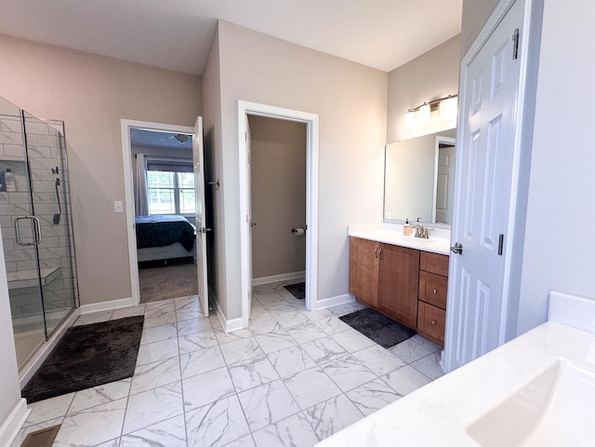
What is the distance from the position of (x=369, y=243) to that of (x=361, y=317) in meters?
0.76

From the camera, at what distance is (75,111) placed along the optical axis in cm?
261

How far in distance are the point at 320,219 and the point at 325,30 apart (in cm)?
171

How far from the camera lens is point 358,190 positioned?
2961mm

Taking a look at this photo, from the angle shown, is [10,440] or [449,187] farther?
[449,187]

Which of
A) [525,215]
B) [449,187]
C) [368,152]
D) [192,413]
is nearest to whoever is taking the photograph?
[525,215]

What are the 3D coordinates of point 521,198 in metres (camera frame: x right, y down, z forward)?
(0.81, -0.09, 0.94)

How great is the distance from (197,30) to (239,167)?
1.24 m

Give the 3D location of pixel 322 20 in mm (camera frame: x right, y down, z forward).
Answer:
(203, -1662, 2135)

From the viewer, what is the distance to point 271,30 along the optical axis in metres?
2.25

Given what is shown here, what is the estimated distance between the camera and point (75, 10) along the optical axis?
2.02m

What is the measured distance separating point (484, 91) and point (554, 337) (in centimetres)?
115

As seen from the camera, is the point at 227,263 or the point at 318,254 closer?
the point at 227,263

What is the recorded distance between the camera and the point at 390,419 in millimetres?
463

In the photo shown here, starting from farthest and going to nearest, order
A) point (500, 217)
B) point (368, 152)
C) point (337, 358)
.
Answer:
point (368, 152) → point (337, 358) → point (500, 217)

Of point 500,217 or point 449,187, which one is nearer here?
point 500,217

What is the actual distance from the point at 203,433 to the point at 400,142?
3.02 meters

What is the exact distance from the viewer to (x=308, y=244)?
278 centimetres

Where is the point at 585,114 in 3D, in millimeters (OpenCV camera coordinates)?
(831, -315, 750)

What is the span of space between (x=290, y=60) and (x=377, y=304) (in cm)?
252

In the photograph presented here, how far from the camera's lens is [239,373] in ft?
6.02

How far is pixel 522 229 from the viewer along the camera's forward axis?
0.94 m

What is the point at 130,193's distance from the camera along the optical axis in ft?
9.46
